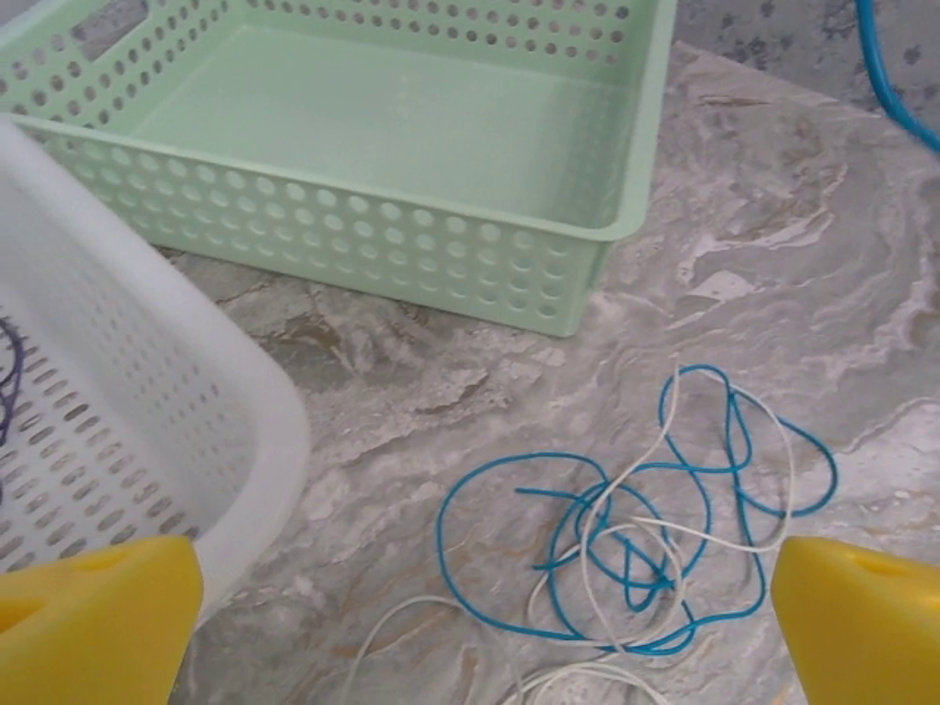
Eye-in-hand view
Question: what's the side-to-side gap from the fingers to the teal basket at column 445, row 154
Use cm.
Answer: left: 2.5 cm

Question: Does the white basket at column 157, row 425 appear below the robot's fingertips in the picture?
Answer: no

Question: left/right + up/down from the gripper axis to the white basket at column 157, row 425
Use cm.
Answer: left: 13.9 cm, then down: 6.1 cm

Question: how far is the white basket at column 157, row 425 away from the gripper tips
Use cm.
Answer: 20.5 cm

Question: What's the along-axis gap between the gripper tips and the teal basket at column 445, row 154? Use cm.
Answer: 32.3 cm

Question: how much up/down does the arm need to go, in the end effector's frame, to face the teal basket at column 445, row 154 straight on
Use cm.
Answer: up: 2.7 cm

